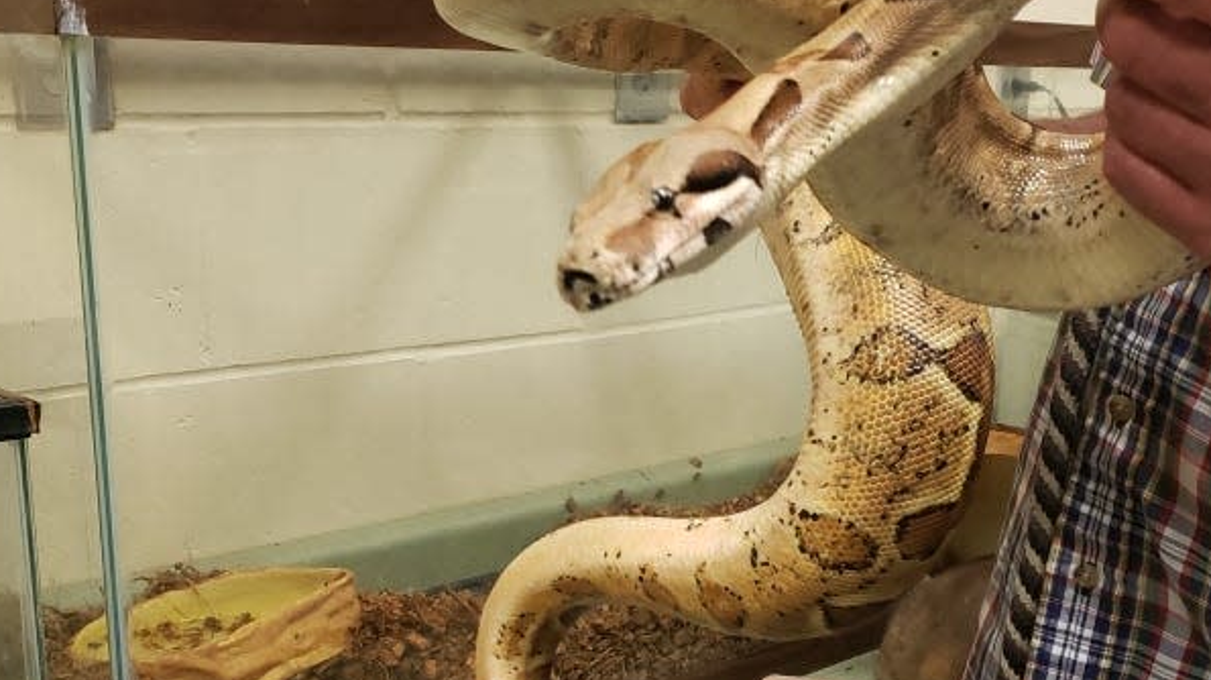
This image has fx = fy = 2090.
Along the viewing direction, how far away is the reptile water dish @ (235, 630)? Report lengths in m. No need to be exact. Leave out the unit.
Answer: 1.30
